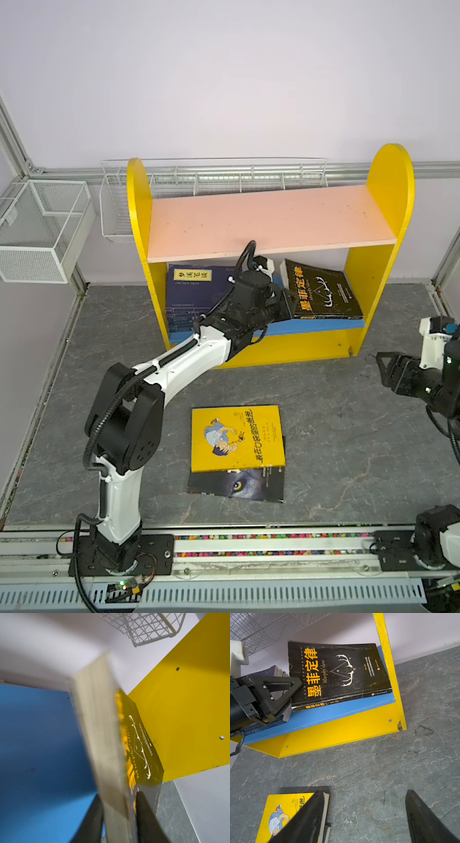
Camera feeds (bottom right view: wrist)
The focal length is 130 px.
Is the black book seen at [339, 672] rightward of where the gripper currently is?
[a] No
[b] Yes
a

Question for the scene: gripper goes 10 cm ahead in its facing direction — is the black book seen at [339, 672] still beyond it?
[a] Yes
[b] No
a

